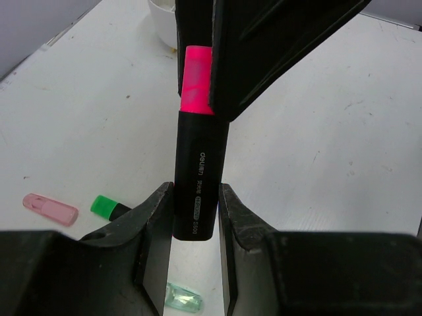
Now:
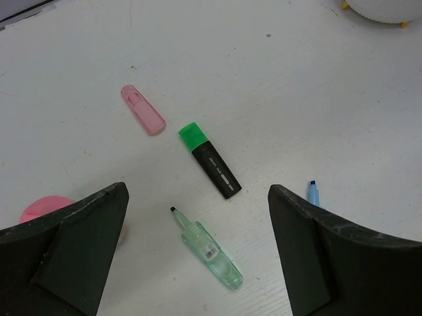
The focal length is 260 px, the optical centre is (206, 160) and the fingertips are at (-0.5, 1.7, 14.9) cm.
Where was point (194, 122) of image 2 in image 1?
[99, 195]
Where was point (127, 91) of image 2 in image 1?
[29, 201]
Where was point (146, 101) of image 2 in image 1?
[50, 200]
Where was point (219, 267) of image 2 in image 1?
[177, 301]
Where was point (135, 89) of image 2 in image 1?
[35, 195]
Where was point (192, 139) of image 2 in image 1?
[105, 208]
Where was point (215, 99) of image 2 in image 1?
[109, 167]
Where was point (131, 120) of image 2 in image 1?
[45, 222]
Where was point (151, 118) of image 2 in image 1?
[61, 212]
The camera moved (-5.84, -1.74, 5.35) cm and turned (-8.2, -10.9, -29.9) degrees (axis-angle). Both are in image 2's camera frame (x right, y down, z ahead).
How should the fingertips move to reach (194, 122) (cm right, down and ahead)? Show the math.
Match in image 1: (99, 195)
Lens distortion: small
With the camera's turn undone = (99, 195) rotated by (8.2, 10.9, 29.9) degrees = (157, 116)
Shift in x = 157 − 194 = -37 px
Pixels from centre = 157 − 206 = -49 px
Depth = (focal length × move right − pixels from centre × move ahead) ÷ shift = (260 × (-5.84) − (-49) × 5.35) ÷ (-37) = (-1518.4 − (-262.15)) ÷ (-37) = -1256.25 ÷ (-37) = 34.0 cm
Right of the camera = (x − centre x) × depth ÷ focal length = (194 − 206) × 34.0 ÷ 260 = -1.6 cm
Down from the camera = (y − centre y) × depth ÷ focal length = (122 − 160) × 34.0 ÷ 260 = -5.0 cm
From the fingertips = (right, down, depth) − fingertips = (-1.6, -5.0, 34.0) − (-0.5, 1.7, 14.9) = (-1.1, -6.7, 19.1) cm
Would the fingertips close on that exact spot? no
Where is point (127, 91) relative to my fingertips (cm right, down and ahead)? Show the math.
Match in image 1: (29, 201)
Lens distortion: small, but there's too little parallax to triangulate reliably
Depth ≈ 35.3 cm
Right of the camera = (x − centre x) × depth ÷ focal length = (127 − 206) × 35.3 ÷ 260 = -10.7 cm
Down from the camera = (y − centre y) × depth ÷ focal length = (91 − 160) × 35.3 ÷ 260 = -9.4 cm
From the fingertips = (right, down, depth) − fingertips = (-10.7, -9.4, 35.3) − (-0.5, 1.7, 14.9) = (-10.2, -11.1, 20.4) cm
Would the fingertips close on that exact spot? no
